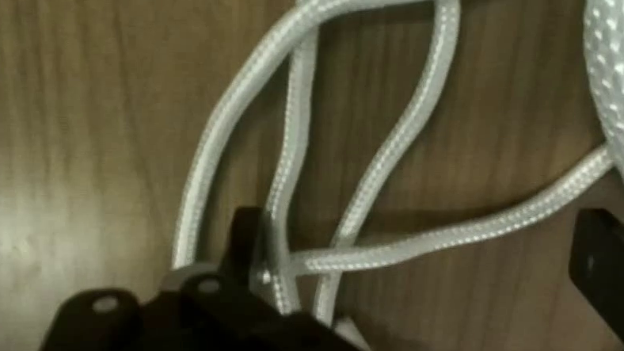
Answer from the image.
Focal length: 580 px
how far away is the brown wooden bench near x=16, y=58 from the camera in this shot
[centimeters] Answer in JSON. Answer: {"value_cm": 14.4}
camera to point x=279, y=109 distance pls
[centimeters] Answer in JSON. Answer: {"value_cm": 15.3}
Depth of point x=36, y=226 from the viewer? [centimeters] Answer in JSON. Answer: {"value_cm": 16.3}
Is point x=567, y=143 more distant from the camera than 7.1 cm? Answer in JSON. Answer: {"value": true}
